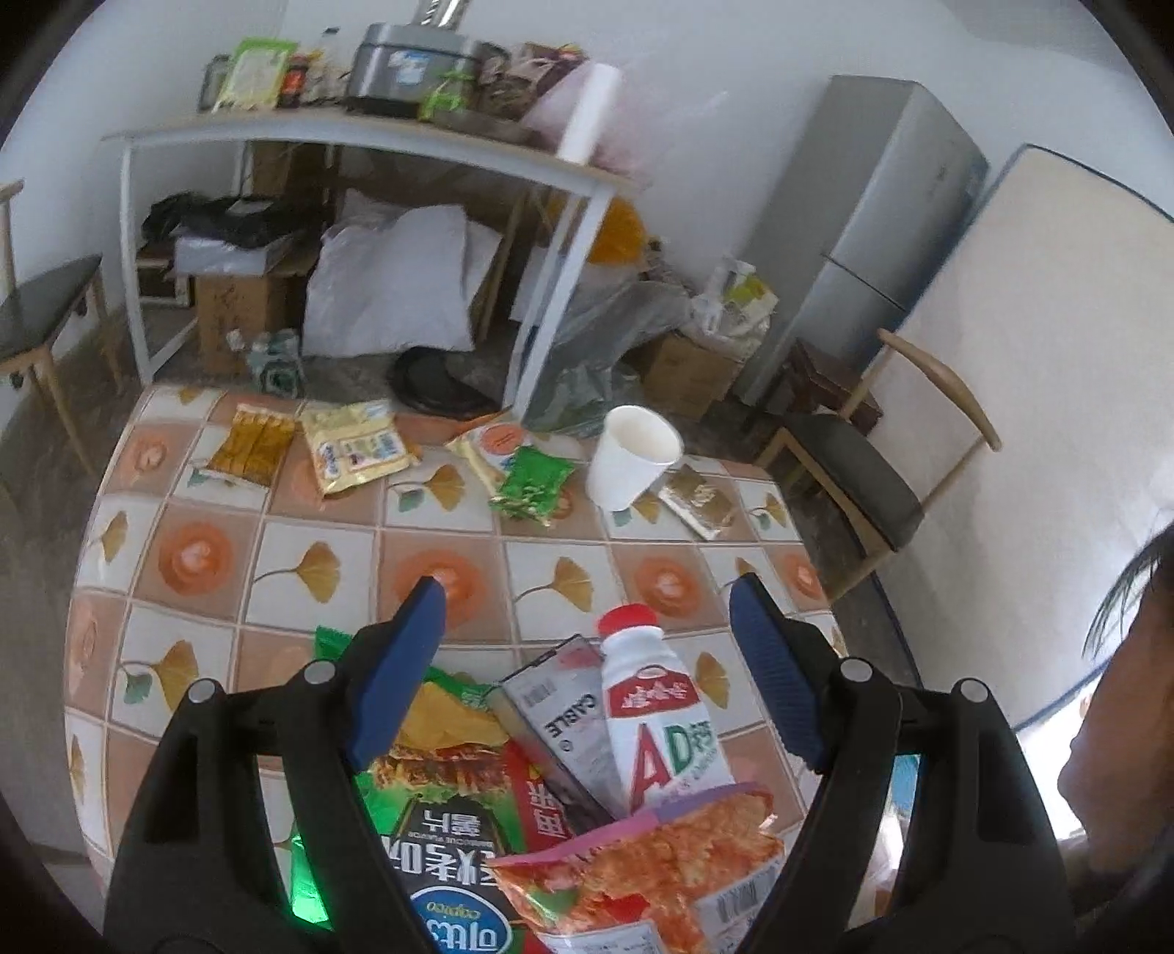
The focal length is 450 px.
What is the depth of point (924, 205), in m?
1.18
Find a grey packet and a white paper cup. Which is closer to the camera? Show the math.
Grey packet: pixel (558, 720), depth ≈ 23.5 cm
White paper cup: pixel (632, 456), depth ≈ 37.4 cm
Depths: 23.5 < 37.4
Answer: grey packet
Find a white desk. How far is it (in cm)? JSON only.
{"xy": [367, 140], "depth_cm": 53.4}
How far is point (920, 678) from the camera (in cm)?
104.2
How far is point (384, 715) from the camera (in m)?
0.07
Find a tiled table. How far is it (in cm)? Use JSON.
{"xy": [243, 558], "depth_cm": 25.2}
